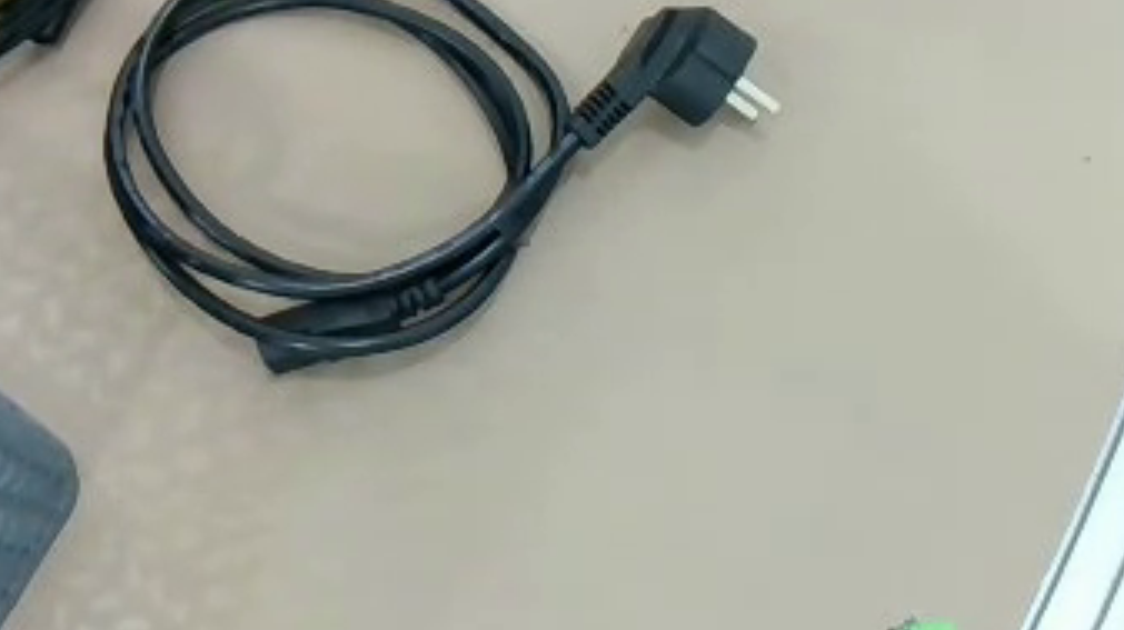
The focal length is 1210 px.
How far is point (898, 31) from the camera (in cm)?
42.5
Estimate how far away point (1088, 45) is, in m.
0.424
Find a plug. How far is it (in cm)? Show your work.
Position in the image: (685, 58)
Endpoints: (658, 13), (675, 115)
Apparent span = √((675 - 658)² + (115 - 13)²) = 103 px
Actual span ≈ 3.6 cm
Distance from the camera = focal length · actual span / apparent span = 1210 · 3.6 / 103 = 42.3 cm
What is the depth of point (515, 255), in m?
0.394
